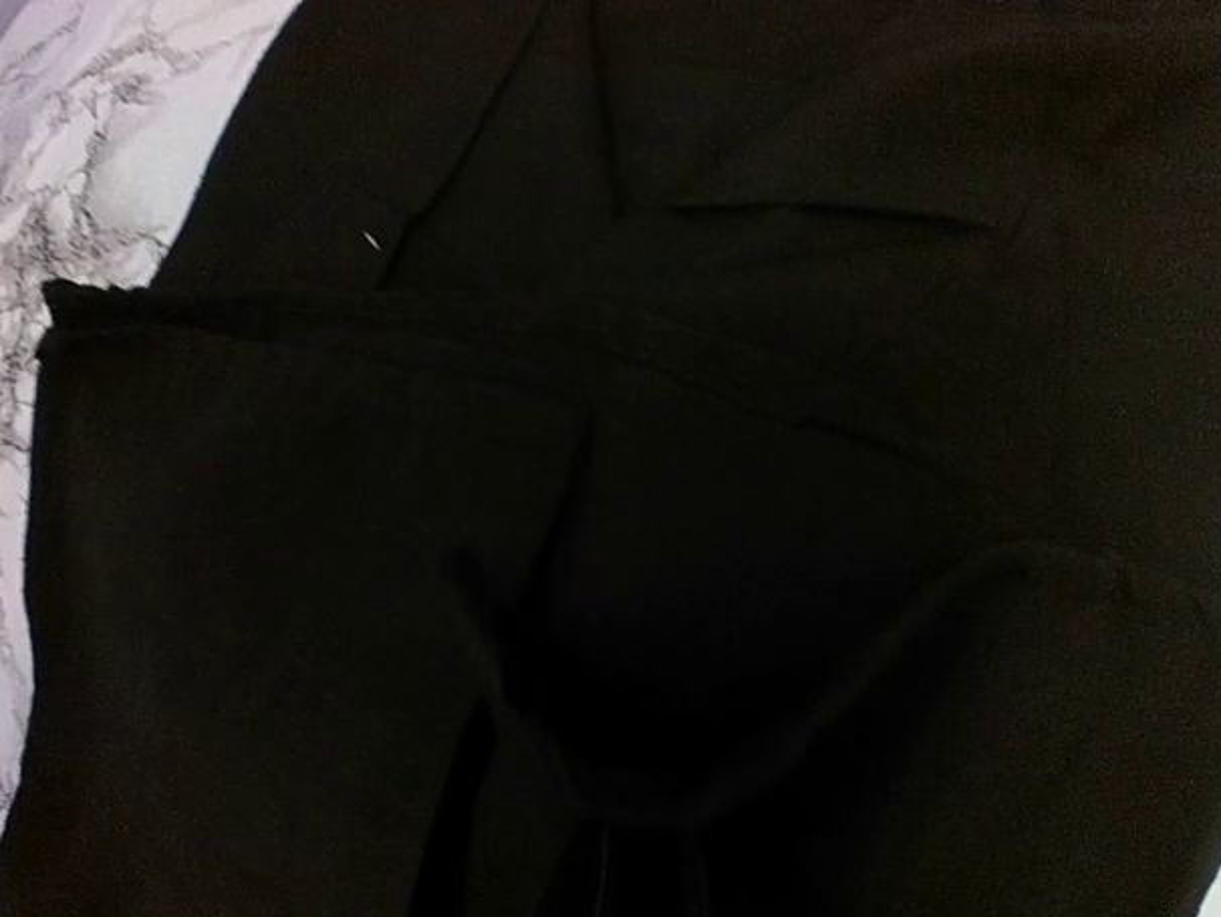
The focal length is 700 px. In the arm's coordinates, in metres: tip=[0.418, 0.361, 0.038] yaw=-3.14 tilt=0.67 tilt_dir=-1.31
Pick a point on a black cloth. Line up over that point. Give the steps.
Black cloth: pixel (633, 498)
Going straight down, the gripper lands at: (643, 819)
Gap right in the image ≈ -0.001 m
Gap up in the image ≈ 0.051 m
Image right, in the arm's axes = (cos(yaw), sin(yaw)) = (cos(-3.14), sin(-3.14)) = (-1.000, -0.002)
Image up, in the arm's axes = (-sin(yaw), cos(yaw)) = (0.002, -1.000)
Move = gap right · image right + gap up · image up = -0.001 · (-1.000, -0.002) + 0.051 · (0.002, -1.000) = (0.001, -0.051) m
Goal = tip + move = (0.418, 0.361) + (0.001, -0.051) = (0.419, 0.310) m
Length of the move = √(0.001² + (-0.051)²) = 0.051 m
Lined up before the move (within 0.02 m)? 0.051 ≥ 0.02, so no
